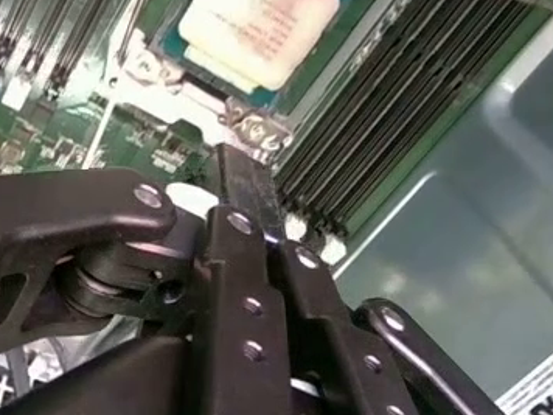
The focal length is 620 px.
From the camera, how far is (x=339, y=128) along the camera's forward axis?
9.50 inches

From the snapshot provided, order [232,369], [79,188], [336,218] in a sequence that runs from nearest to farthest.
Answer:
[232,369]
[79,188]
[336,218]

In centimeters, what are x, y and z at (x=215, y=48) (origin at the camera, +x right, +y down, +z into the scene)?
(-2.1, -5.3, 20.8)

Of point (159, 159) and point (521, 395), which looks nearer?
point (521, 395)

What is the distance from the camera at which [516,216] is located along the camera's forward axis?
0.684 feet

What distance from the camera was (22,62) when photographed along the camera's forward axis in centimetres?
19.9

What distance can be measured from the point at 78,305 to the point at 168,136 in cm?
13.3

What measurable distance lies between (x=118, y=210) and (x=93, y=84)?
0.127 m

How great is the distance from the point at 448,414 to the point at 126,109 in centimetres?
15.8

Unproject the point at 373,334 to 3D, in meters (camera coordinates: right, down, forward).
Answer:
(0.016, 0.022, 0.108)

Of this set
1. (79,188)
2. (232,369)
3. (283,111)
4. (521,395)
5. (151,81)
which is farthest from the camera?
(283,111)

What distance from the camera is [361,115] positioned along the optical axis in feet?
0.777

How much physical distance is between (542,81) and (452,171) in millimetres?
42

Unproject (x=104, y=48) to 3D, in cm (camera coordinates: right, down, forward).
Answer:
(-5.9, -5.5, 20.8)

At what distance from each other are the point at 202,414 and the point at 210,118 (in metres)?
0.165

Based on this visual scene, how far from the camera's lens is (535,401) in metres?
0.174

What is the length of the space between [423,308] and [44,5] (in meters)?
0.164

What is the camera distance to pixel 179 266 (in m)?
0.110

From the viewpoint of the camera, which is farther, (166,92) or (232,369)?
(166,92)

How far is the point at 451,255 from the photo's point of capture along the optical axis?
0.224m

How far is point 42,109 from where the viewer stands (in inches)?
8.52

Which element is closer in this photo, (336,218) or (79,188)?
(79,188)

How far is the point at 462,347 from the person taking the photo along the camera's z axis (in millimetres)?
201
